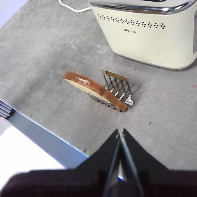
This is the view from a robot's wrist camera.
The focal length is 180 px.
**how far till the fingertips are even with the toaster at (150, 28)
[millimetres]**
Along the tool axis, the toaster at (150, 28) sits beyond the tool tip by 287 millimetres.

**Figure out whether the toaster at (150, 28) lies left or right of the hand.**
Relative to the end effector, the toaster at (150, 28) falls on the right.

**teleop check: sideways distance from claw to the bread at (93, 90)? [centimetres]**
The lateral offset of the bread at (93, 90) from the gripper fingertips is 4.9 centimetres to the left.

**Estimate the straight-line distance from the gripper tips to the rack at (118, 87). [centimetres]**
From the fingertips, the distance to the rack at (118, 87) comes to 36.5 centimetres.

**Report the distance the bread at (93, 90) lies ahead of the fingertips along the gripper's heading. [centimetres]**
Projected onto the approach axis, the distance from the fingertips to the bread at (93, 90) comes to 20.9 centimetres.

